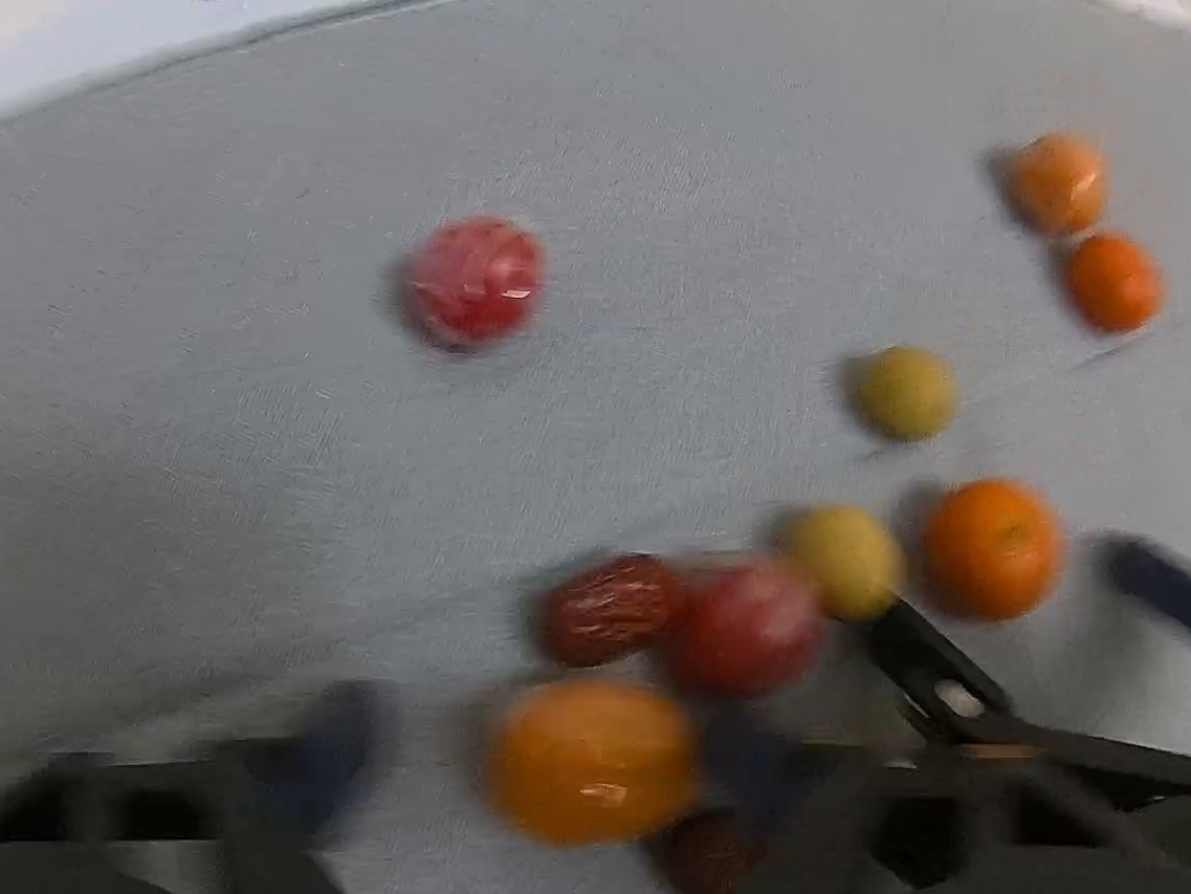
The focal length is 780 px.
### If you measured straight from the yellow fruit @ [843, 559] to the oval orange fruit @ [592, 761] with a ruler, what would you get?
7.8 centimeters.

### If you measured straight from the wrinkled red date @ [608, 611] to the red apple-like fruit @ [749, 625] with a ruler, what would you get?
3.0 centimeters.

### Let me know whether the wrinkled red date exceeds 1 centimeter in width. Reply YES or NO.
YES.

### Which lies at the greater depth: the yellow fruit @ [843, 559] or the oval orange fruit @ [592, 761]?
The yellow fruit.

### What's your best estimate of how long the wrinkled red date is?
3.6 centimeters.

